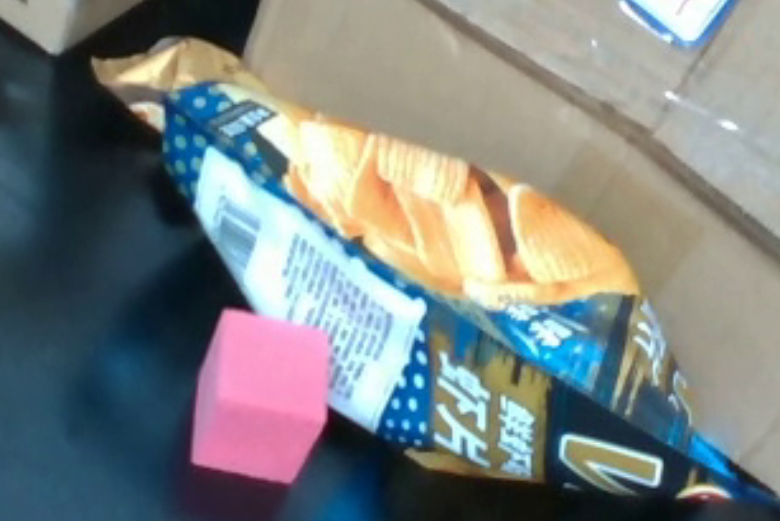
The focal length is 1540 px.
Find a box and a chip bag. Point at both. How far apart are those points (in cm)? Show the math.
Box: pixel (585, 1), depth ~ 50.6 cm
Chip bag: pixel (501, 349), depth ~ 46.5 cm
Difference in the image plane ~ 11.9 cm
Depth difference = 50.6 - 46.5 = 4.1 cm
Distance = sqrt(difference in the image plane**2 + depth difference**2) = sqrt(11.9**2 + 4.1**2) = 12.6 cm
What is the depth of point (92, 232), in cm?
55.4
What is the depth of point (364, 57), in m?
0.580
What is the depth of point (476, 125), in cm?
56.4
